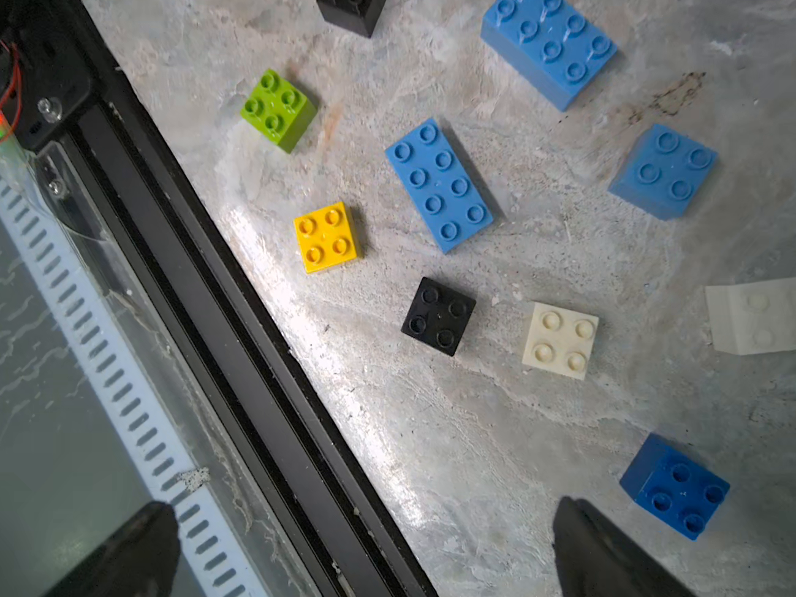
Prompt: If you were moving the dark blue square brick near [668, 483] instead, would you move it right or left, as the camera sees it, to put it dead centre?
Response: Left

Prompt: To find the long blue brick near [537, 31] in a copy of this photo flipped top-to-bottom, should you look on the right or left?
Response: Right

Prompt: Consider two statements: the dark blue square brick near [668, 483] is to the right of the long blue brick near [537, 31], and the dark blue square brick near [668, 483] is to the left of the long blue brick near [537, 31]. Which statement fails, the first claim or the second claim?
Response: The second claim

